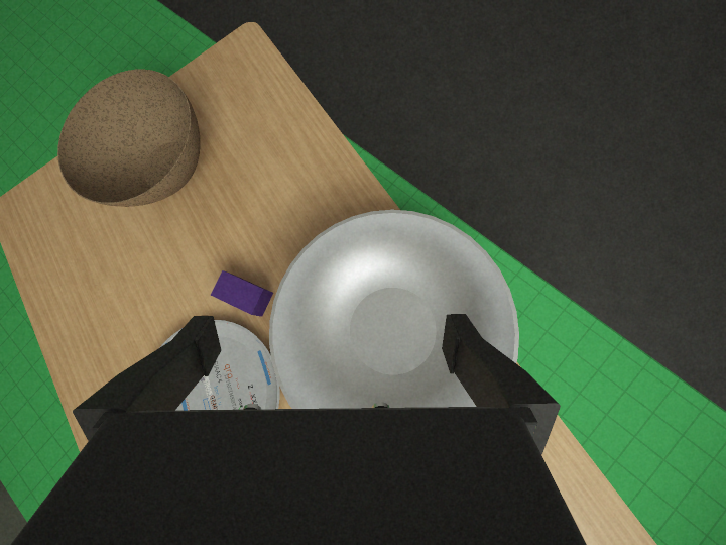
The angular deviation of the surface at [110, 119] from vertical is 29°.
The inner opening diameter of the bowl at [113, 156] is 14.1 centimeters.
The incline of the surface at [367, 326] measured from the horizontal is 0°.
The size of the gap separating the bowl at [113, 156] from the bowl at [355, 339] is 14.3 centimeters.
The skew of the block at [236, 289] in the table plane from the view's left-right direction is 24°.
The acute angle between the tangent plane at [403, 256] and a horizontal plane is 38°.
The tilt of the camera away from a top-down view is 14°.
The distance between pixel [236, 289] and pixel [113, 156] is 21.6 centimeters.
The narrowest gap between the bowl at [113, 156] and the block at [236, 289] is 9.2 centimeters.
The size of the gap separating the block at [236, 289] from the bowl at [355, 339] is 3.7 centimeters.
